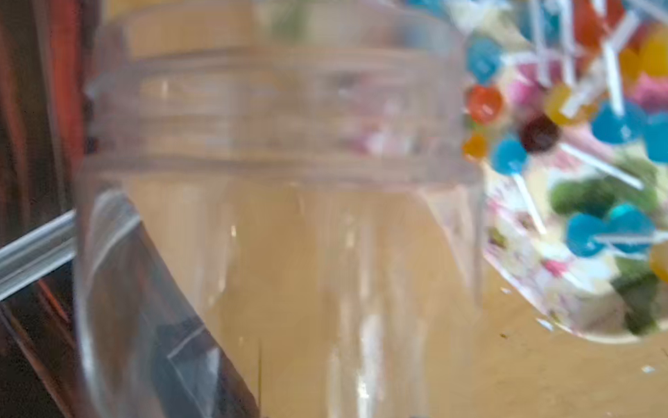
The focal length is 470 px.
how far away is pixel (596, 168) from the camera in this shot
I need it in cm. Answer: It's about 17.5 cm away.
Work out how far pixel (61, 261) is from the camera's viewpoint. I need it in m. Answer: Roughly 0.562 m from the viewpoint.
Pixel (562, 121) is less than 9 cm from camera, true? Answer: no
